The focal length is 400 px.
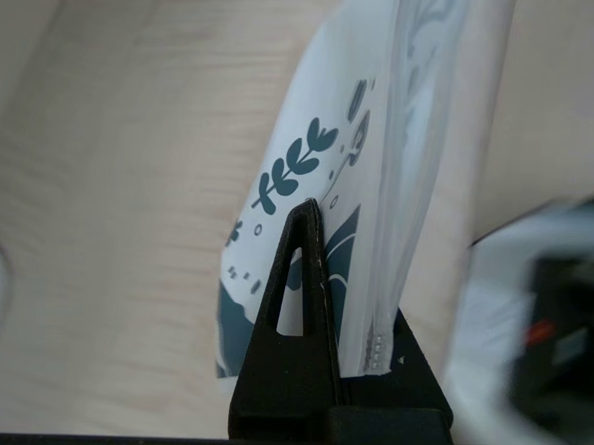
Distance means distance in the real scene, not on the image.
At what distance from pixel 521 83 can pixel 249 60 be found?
1.016 meters

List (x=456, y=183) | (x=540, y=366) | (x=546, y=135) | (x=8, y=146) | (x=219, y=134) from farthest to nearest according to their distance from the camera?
(x=546, y=135)
(x=540, y=366)
(x=8, y=146)
(x=219, y=134)
(x=456, y=183)

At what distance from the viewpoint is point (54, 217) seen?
0.902 ft

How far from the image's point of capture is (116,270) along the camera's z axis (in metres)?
0.248

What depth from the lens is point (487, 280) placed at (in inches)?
26.77

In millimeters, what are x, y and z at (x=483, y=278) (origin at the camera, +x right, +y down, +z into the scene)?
(312, 94, 682)

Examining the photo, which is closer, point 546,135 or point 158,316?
point 158,316

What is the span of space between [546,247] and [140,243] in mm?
665

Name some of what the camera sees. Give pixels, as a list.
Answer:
- bag (321,160)

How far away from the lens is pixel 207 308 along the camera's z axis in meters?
0.226

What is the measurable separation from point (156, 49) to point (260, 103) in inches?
4.20

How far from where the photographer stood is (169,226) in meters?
0.250

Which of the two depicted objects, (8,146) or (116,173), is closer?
(116,173)

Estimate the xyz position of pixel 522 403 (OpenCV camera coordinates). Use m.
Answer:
(0.348, 0.280, 0.624)

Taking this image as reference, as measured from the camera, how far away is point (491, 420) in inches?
24.62

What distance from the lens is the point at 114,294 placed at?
0.243 m

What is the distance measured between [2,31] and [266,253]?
31.9 cm

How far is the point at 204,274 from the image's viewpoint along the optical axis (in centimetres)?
23.4
